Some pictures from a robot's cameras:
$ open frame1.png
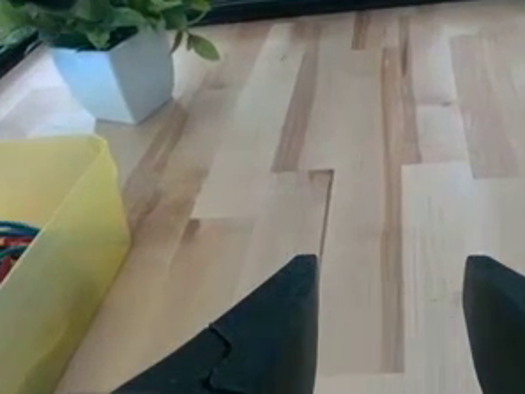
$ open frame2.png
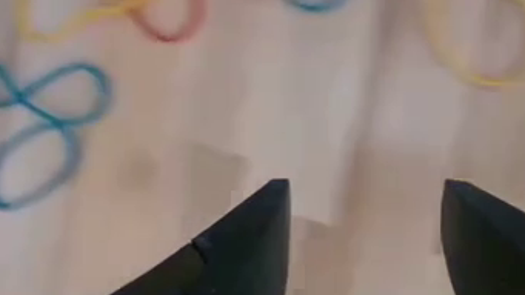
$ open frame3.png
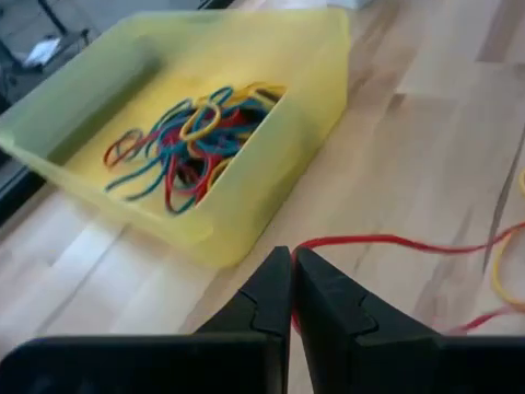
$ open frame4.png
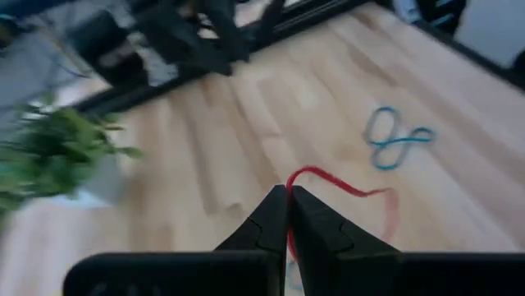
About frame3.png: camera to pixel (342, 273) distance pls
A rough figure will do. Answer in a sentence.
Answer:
That's 8 cm.
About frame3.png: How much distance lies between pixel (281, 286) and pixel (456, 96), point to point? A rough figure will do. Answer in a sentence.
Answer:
I'd say 23 cm.
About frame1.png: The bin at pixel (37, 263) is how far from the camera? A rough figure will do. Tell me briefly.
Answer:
27 cm or so.
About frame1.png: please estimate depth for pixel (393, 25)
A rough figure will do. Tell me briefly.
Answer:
Maybe 53 cm.
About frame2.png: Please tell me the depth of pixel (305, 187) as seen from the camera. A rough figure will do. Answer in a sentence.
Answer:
That's 22 cm.
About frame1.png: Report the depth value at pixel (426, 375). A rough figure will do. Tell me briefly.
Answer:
24 cm or so.
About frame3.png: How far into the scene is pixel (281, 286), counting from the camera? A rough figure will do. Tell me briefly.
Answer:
Estimated at 8 cm.
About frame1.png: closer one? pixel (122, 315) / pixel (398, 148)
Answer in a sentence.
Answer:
That's pixel (122, 315).
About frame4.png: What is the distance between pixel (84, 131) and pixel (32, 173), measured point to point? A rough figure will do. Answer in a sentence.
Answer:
They're about 6 cm apart.
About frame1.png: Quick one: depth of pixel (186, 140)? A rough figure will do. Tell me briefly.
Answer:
44 cm, roughly.
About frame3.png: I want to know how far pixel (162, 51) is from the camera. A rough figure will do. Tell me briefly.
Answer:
38 cm.
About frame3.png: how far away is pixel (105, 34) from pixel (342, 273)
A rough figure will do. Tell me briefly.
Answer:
roughly 36 cm
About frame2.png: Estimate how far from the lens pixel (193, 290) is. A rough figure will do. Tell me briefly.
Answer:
Maybe 6 cm.
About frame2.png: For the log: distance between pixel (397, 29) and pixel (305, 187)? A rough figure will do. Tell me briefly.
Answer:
Roughly 8 cm.
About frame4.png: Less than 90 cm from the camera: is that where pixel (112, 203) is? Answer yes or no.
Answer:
Yes
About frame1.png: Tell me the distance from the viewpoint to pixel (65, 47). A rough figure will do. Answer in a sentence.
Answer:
Its depth is about 44 cm.
